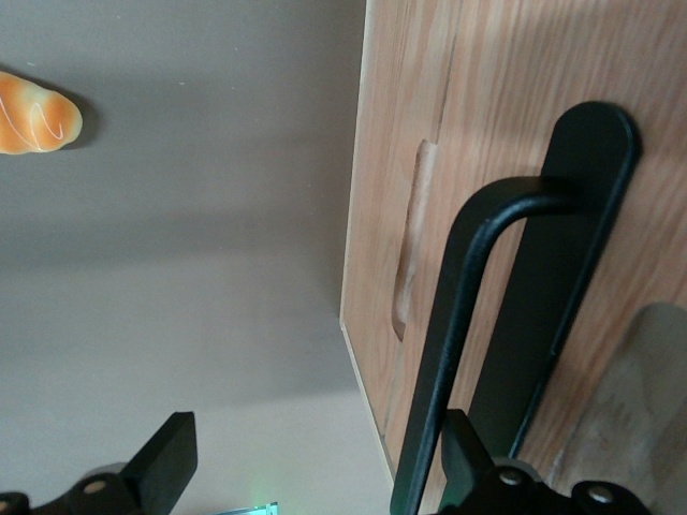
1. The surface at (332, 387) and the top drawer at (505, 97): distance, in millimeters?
about 410 millimeters
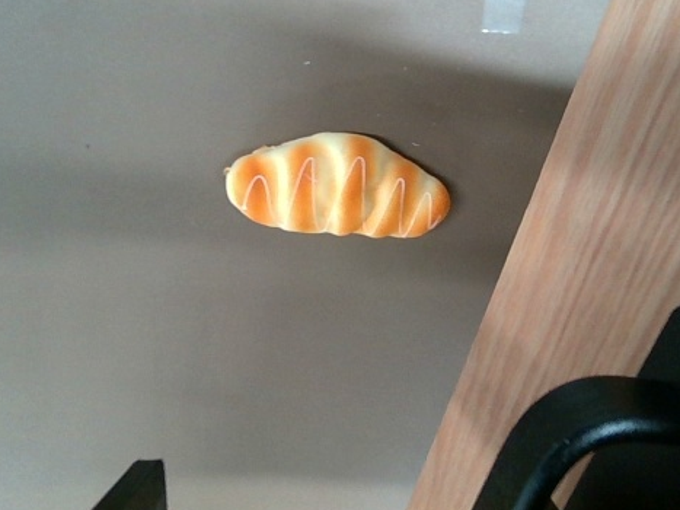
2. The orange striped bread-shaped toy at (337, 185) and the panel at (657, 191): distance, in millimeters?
about 209 millimeters
